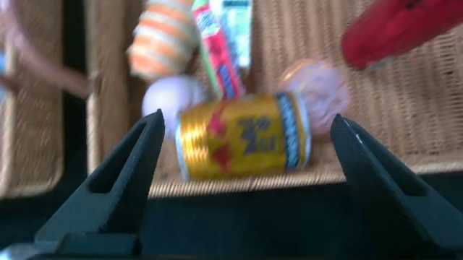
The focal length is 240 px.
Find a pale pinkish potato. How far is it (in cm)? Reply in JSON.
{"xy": [312, 79], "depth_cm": 20.9}
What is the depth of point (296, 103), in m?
0.179
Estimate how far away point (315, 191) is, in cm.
26.3
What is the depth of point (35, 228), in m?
0.256
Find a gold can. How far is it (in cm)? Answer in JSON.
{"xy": [243, 136], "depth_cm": 17.3}
